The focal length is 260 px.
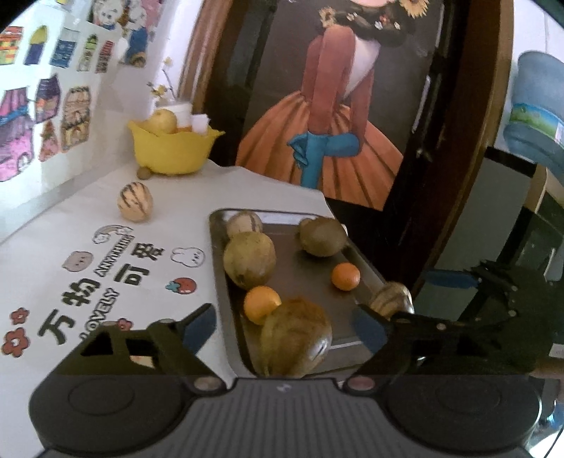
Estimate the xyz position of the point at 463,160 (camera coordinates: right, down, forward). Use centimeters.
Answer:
(61.5, -28.7, 70.6)

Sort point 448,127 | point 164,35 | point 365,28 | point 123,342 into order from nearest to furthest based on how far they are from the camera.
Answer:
point 123,342 → point 164,35 → point 365,28 → point 448,127

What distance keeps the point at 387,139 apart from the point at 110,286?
949mm

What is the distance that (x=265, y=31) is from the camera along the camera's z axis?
2.090 ft

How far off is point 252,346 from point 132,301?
116 millimetres

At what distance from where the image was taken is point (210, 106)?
0.756m

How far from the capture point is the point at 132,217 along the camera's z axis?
305mm

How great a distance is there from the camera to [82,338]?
150mm

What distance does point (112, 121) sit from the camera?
395 mm

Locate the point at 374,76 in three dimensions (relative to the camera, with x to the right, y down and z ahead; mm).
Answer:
(318, -583, 735)

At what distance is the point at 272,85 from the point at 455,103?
69.5 centimetres

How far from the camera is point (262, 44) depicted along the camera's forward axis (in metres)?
0.663

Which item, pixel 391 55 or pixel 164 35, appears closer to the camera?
pixel 164 35

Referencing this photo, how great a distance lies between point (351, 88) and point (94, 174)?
2.629ft

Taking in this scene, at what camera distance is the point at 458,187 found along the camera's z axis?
0.726 meters

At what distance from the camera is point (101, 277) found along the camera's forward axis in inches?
8.41

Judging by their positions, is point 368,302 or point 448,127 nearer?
point 368,302

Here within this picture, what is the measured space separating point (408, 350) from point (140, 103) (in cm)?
66.1

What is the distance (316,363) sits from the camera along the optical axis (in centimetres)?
16.6

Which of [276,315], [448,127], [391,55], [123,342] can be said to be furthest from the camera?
[448,127]

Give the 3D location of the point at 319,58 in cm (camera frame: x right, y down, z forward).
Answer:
(11.7, -61.3, 69.8)

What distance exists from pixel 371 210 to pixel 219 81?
742 millimetres
